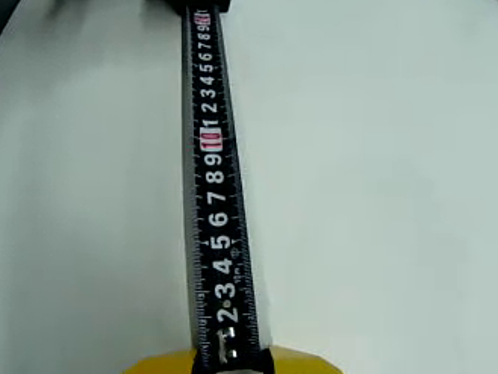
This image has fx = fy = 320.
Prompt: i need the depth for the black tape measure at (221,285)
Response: 12.3cm

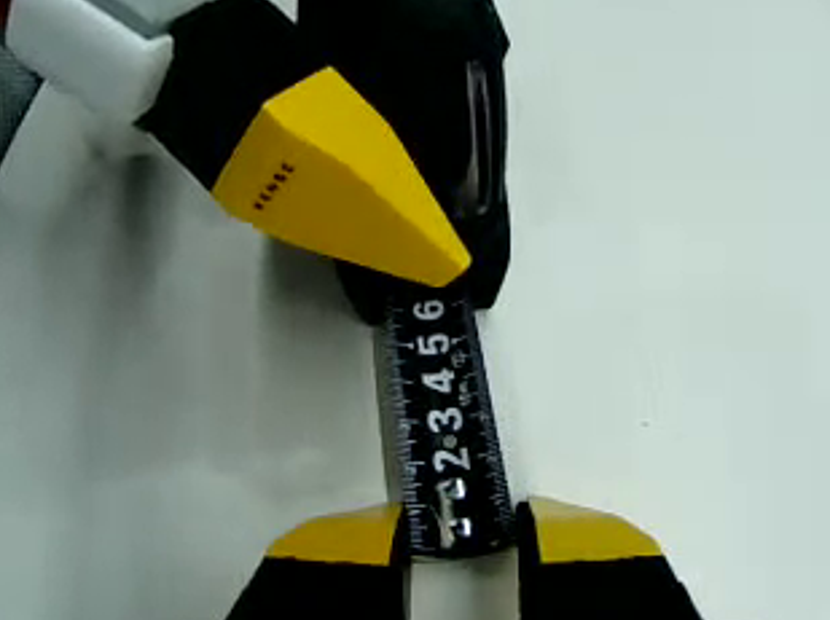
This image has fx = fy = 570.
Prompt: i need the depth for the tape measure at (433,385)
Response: 12.3cm

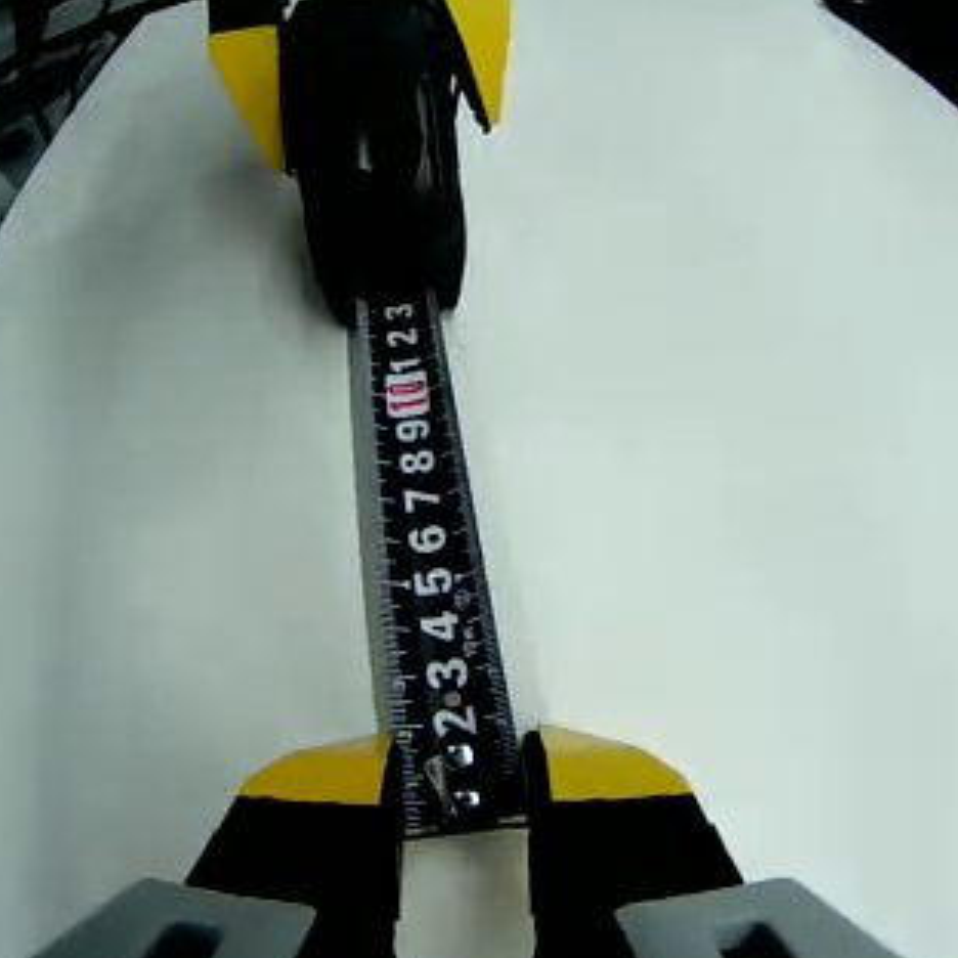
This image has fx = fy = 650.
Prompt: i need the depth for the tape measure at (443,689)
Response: 12.4cm

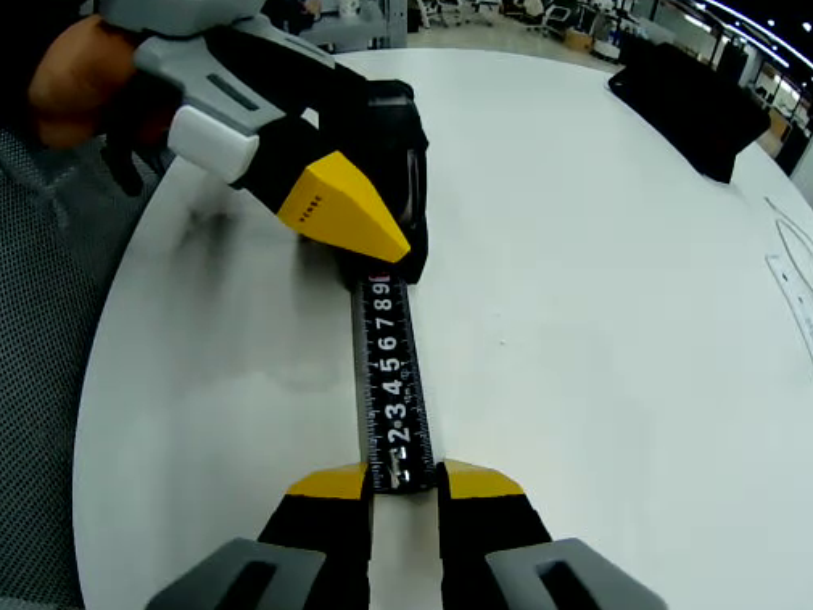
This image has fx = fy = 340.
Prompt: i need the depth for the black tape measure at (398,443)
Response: 11.6cm

